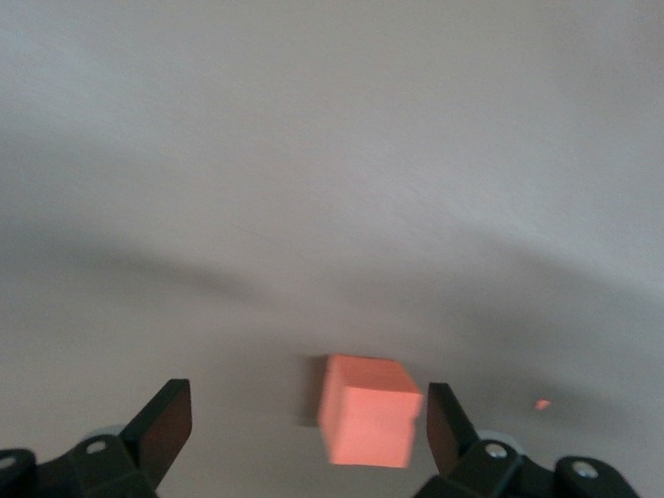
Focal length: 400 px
Comparing the surface at column 84, row 225 and the surface at column 621, row 312, the more distant object is the surface at column 621, row 312.
The surface at column 138, row 77 and the surface at column 568, row 352 differ in depth, and the closer of them is the surface at column 138, row 77.
In this image, the depth of the surface at column 296, row 121 is roughly 304 millimetres.
